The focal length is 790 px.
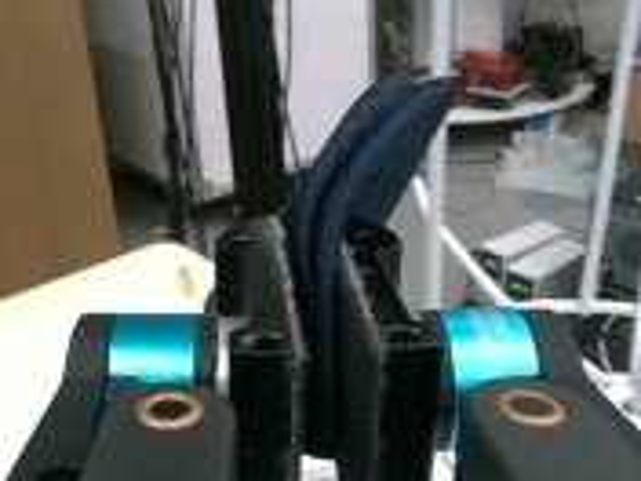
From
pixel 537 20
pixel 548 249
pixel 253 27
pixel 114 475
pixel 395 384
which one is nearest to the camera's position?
pixel 114 475

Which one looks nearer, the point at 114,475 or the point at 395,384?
the point at 114,475

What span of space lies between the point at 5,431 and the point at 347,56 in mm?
2289

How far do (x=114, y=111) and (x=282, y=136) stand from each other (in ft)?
3.90

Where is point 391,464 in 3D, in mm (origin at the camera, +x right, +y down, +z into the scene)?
(7, 25, 88)

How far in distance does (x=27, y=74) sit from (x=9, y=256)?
19.27 inches

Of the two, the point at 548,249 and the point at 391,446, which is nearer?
the point at 391,446

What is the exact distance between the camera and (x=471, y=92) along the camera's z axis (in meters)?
2.96

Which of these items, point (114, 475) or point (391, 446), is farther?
point (391, 446)

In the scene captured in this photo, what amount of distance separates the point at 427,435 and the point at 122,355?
0.03m

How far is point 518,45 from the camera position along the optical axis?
3.26 meters

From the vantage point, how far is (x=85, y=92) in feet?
6.80

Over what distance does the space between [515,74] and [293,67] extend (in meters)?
0.89

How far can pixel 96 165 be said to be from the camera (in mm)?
2149

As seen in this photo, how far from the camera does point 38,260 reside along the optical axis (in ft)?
6.92

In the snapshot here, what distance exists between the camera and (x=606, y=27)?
328.8 centimetres

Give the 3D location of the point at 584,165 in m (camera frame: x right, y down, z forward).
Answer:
(0.820, -0.235, 2.629)

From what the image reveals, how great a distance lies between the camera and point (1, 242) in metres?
2.03

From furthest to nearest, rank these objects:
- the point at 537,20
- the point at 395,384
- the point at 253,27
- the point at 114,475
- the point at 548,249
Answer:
the point at 537,20 → the point at 548,249 → the point at 253,27 → the point at 395,384 → the point at 114,475

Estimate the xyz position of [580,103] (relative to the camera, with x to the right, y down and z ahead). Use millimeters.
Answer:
(958, -510, 3113)

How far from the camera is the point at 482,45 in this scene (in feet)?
10.40

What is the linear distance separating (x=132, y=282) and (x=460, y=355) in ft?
2.23

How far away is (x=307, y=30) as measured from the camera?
250.5 centimetres
